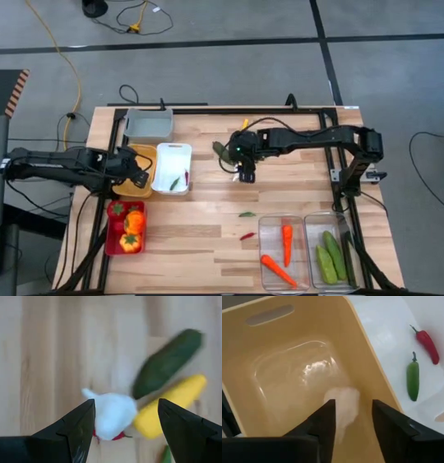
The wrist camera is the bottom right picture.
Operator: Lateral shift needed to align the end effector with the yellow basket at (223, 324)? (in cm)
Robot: Just about 11.0 cm to the left.
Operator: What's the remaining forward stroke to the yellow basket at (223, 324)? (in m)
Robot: That'd be 0.038 m.
